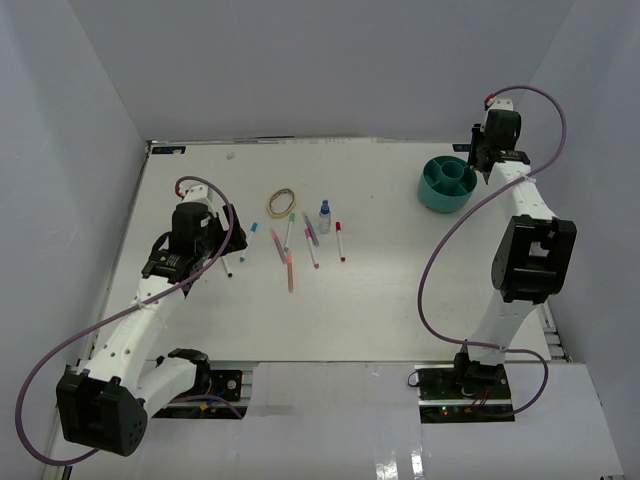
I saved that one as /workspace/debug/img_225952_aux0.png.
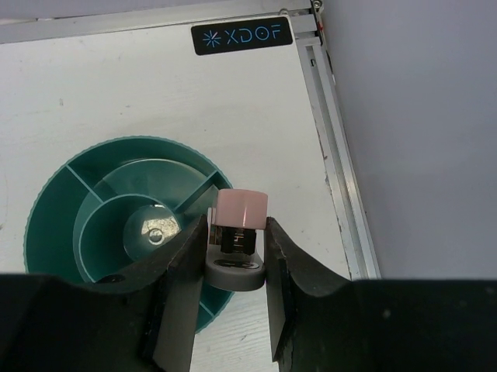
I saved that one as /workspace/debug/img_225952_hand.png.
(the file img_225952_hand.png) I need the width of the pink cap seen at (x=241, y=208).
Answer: 0.9 inches
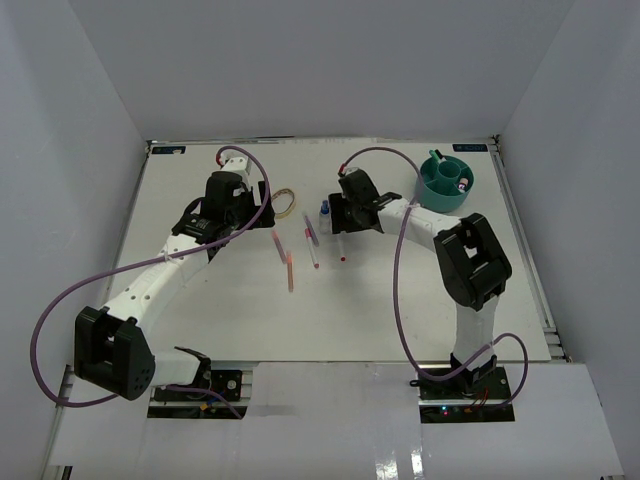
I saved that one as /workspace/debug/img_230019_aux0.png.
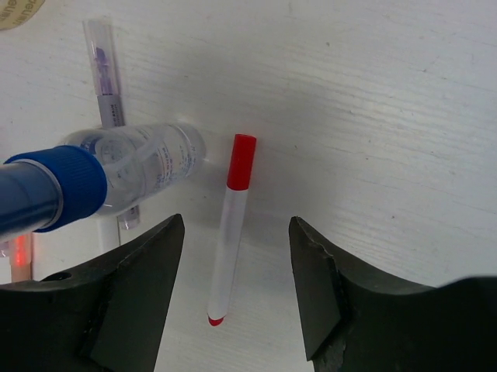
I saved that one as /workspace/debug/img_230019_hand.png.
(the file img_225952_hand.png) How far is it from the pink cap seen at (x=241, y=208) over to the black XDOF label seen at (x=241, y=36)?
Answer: 10.6 inches
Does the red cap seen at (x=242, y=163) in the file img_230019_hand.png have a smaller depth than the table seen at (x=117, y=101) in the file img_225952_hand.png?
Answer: yes
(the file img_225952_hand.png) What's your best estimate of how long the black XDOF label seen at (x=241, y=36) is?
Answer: 4.4 inches
